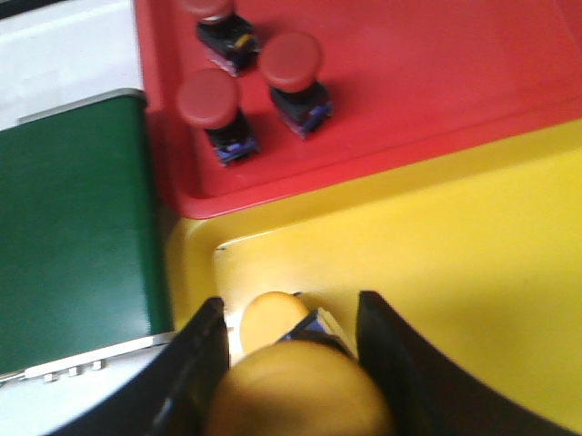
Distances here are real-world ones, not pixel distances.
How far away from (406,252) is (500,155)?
0.09 m

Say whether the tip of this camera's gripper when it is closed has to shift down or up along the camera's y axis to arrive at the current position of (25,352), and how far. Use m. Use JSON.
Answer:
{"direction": "down", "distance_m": 0.049}

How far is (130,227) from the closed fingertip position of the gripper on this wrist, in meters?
0.17

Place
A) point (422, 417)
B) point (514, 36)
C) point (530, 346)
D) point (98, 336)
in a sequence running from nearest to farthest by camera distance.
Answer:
point (422, 417), point (98, 336), point (530, 346), point (514, 36)

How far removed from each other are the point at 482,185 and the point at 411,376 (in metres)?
0.26

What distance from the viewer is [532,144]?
296mm

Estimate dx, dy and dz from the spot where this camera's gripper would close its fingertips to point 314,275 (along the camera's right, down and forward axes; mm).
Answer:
(15, 15, 189)

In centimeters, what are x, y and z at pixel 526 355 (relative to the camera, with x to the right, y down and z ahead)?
(14.7, 9.1, 27.8)

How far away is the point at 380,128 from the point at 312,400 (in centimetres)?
26.7

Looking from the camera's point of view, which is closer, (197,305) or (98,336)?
(98,336)

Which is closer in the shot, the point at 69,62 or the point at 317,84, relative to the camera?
the point at 317,84

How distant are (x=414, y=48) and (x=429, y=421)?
1.065 feet

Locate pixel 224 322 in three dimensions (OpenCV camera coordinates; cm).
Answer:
(-1.4, 2.6, 10.1)

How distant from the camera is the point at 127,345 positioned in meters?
0.24

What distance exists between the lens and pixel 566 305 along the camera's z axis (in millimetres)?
283

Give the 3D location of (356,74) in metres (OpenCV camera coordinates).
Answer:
(0.052, -0.100, 0.339)

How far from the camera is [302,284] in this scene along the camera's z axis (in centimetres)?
30.5

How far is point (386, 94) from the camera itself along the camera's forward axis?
333mm

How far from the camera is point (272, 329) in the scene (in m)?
0.23

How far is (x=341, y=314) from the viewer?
29.6cm

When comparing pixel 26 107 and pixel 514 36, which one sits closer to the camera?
pixel 514 36

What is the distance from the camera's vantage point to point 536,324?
0.926 ft

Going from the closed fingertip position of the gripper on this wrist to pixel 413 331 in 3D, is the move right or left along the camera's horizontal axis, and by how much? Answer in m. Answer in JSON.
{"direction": "right", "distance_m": 0.022}

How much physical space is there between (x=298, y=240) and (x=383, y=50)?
15.9 cm

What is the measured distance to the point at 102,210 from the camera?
26.5 cm

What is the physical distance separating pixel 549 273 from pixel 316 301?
0.493ft

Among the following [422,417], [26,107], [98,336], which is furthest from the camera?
[26,107]
